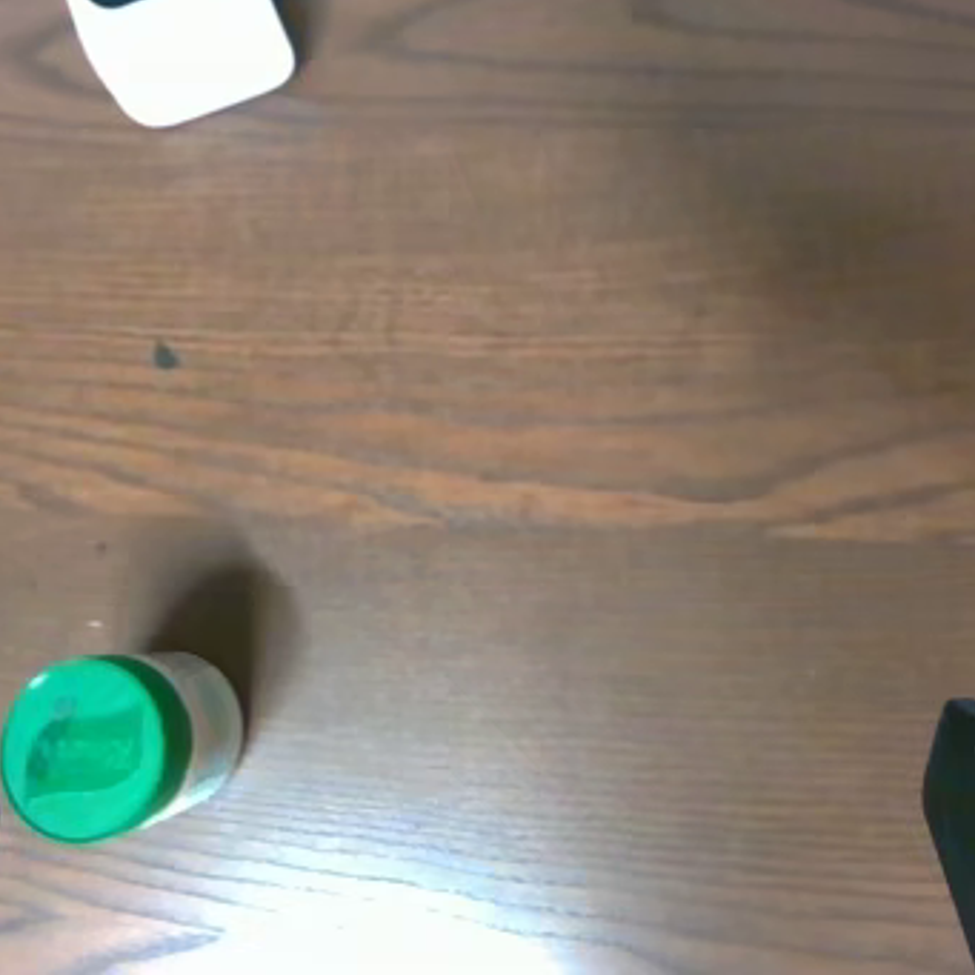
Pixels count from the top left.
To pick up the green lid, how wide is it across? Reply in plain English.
About 6.3cm, judging by the image.
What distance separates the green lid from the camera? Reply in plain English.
Close to 31.7cm.
